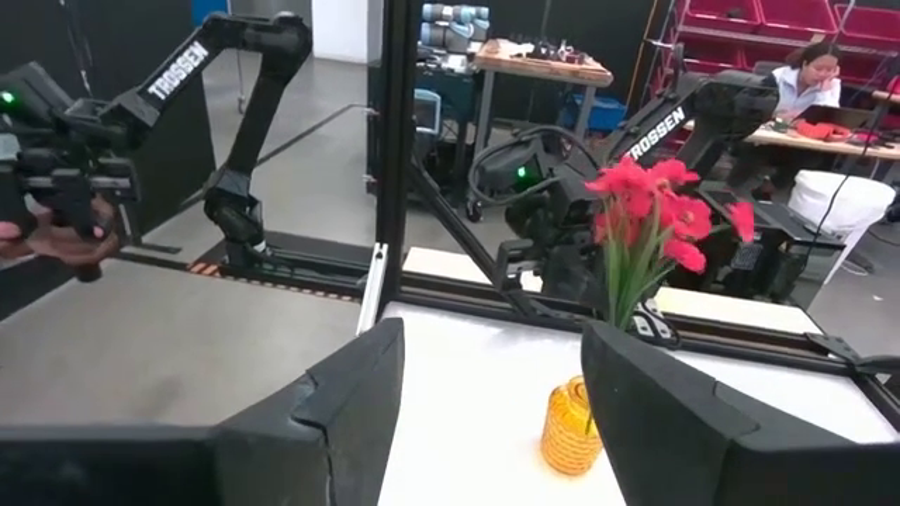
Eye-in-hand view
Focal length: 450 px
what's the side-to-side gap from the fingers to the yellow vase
11.1 centimeters to the right

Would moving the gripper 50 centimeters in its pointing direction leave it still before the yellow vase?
Nope

